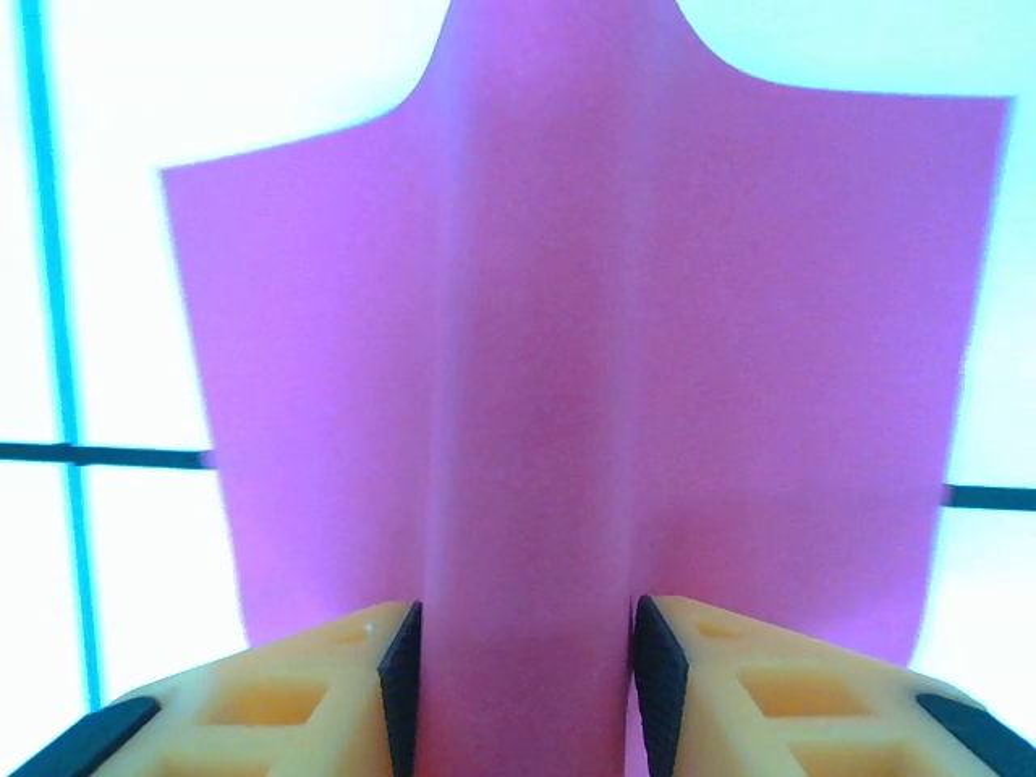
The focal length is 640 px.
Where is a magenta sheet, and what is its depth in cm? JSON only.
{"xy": [585, 332], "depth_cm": 8.4}
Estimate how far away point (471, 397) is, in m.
0.09
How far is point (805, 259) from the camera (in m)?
0.10
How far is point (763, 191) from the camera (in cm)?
10.1
